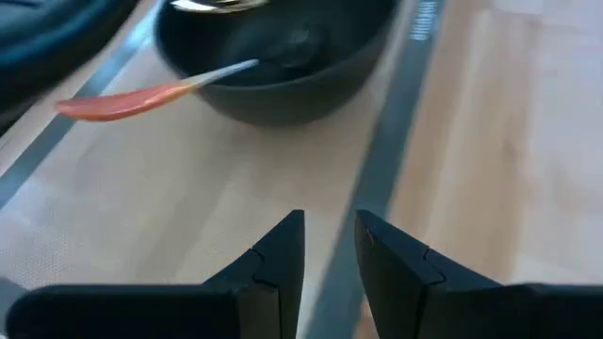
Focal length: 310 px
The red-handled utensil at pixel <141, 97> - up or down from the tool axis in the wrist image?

Move the hand up.

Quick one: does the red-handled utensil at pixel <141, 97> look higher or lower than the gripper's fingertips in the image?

In the image, the red-handled utensil at pixel <141, 97> appears higher than the gripper's fingertips.

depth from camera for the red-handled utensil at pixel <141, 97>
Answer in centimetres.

It's roughly 12.6 cm from the lens.

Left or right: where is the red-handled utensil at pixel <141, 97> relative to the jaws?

Pretty sure it's left.

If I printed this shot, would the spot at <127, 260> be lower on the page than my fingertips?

Yes.

